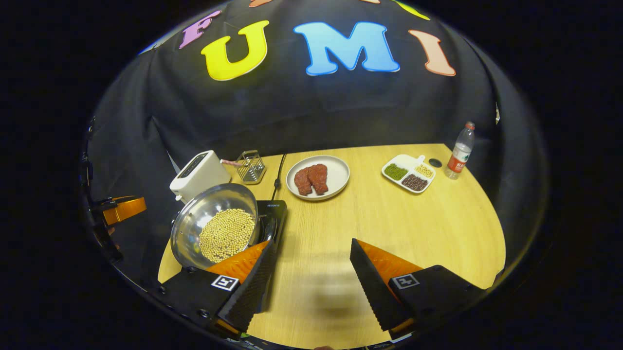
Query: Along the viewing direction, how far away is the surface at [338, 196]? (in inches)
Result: 16.9 inches.
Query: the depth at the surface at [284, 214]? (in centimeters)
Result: The camera is 36.8 centimeters from the surface at [284, 214].
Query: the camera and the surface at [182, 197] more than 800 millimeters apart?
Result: no
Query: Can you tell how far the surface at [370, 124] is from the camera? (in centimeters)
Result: The surface at [370, 124] sits about 53.4 centimeters away.
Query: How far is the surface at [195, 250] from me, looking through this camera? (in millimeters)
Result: I'd estimate 259 millimeters.
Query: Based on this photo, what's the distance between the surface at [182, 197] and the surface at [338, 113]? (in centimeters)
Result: It comes to 64.1 centimeters.
